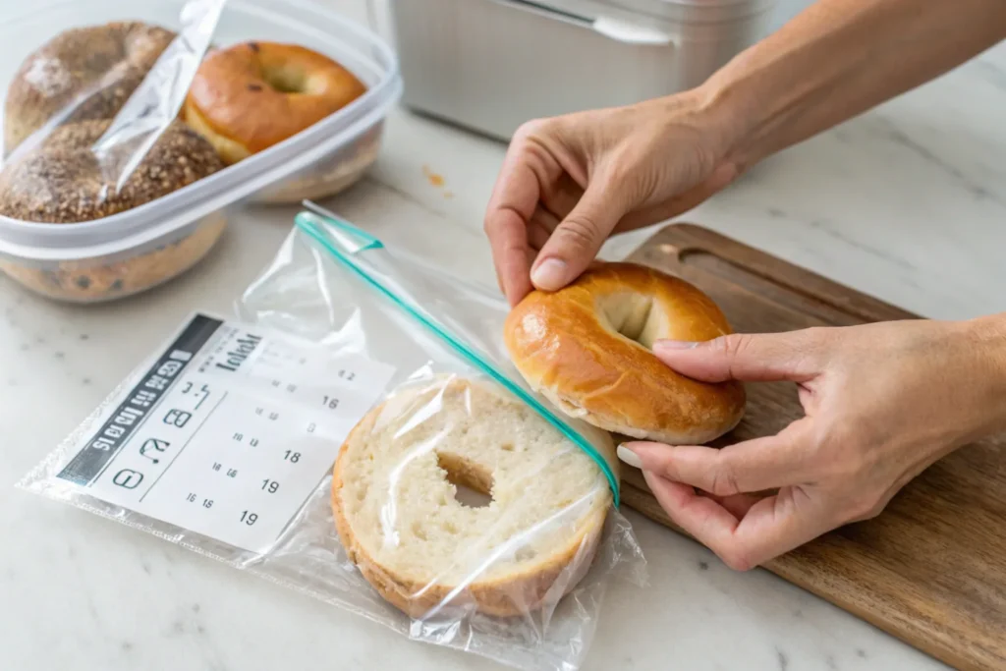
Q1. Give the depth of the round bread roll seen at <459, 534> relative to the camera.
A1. 17.3 in

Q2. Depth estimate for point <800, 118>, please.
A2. 21.7 in

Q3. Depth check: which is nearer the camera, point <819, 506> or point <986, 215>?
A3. point <819, 506>

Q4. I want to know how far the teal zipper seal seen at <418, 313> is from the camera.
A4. 20.1 in

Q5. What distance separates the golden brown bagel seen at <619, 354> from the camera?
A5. 17.5 in

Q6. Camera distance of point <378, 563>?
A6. 16.9 in

